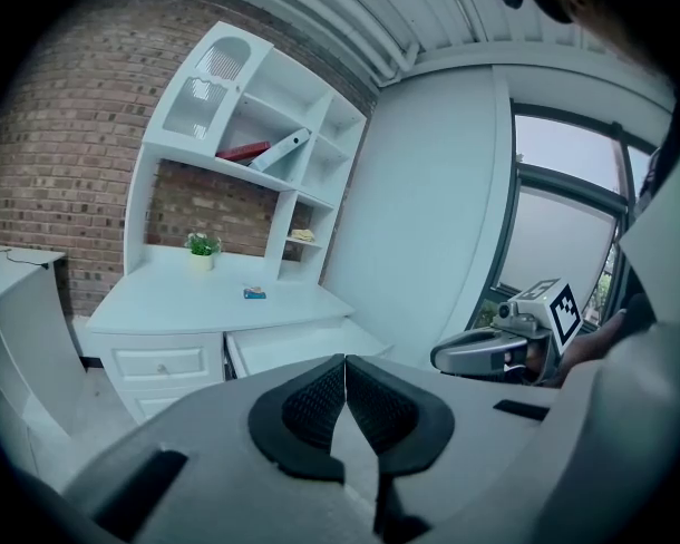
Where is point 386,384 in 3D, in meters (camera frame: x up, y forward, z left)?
(-0.049, 0.065, -0.020)

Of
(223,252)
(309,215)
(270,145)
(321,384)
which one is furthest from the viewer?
(309,215)

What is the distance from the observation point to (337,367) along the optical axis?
0.285 feet

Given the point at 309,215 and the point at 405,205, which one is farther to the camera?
the point at 309,215

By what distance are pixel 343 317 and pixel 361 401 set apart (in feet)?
2.592

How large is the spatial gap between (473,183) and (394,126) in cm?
84.0

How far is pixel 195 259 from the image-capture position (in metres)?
0.689

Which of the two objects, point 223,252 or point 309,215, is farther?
point 309,215

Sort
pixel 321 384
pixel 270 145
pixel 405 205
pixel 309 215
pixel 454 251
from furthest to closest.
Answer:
pixel 309 215 > pixel 405 205 > pixel 454 251 > pixel 270 145 > pixel 321 384

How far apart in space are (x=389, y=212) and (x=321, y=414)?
118.8 centimetres

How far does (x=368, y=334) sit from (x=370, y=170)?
1226 millimetres

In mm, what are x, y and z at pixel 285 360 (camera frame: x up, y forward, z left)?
(-321, 555, 196)

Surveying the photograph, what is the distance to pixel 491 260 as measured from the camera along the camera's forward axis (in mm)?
661

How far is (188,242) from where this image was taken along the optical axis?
676mm

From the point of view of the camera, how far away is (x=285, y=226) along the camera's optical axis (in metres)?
0.843

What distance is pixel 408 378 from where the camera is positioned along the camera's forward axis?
0.066 metres

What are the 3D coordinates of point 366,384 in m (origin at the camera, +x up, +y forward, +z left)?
(-0.057, 0.076, -0.013)

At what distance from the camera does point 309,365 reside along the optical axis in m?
0.086

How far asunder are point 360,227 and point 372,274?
0.384m

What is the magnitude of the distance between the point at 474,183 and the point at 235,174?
126.1 cm

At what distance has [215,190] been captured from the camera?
0.773 metres

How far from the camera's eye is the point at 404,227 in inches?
40.08

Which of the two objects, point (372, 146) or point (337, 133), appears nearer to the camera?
point (337, 133)
